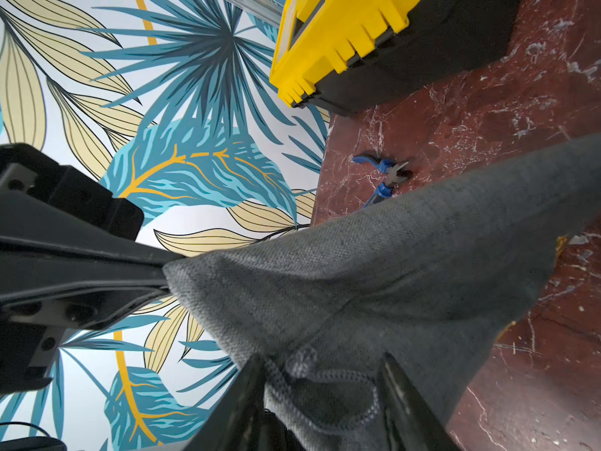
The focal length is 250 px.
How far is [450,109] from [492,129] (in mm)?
69

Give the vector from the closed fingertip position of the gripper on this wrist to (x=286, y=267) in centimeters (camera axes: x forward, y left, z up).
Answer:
(0.7, 1.3, 3.4)

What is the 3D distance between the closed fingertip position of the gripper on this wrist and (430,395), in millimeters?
54

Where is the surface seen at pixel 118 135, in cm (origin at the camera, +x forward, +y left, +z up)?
(53.9, 36.5, 17.1)

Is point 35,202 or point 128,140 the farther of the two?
point 128,140

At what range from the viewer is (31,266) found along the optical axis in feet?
0.34

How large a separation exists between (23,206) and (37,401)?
2.202 ft

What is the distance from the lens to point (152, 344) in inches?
23.74

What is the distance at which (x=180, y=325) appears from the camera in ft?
2.04

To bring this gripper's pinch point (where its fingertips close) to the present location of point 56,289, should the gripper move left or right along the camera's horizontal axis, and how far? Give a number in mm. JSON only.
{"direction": "left", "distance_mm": 98}

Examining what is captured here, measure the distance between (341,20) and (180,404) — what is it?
0.78 metres

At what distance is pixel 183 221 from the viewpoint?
1.967 feet

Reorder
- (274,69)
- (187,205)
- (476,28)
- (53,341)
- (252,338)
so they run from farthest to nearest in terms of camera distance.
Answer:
1. (187,205)
2. (274,69)
3. (476,28)
4. (53,341)
5. (252,338)

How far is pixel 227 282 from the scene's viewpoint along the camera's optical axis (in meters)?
0.10

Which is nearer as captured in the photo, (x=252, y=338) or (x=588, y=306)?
(x=252, y=338)

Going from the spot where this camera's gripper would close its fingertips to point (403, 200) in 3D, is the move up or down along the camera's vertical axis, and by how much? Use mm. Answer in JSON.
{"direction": "up", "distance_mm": 59}

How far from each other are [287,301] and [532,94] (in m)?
0.29

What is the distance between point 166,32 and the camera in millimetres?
553

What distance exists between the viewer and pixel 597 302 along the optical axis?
0.17m

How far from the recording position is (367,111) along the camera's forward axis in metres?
0.48

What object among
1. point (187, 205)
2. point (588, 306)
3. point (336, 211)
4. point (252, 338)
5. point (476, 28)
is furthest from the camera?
point (187, 205)

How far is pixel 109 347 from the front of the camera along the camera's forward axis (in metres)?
0.57

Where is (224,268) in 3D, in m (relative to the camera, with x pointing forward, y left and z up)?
(0.099, 0.029, -0.015)

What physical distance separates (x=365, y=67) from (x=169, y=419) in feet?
2.62

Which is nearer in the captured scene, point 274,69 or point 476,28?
point 476,28

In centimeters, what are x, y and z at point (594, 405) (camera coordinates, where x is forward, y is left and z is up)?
(16.0, -20.2, -11.5)

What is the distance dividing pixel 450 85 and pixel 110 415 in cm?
86.5
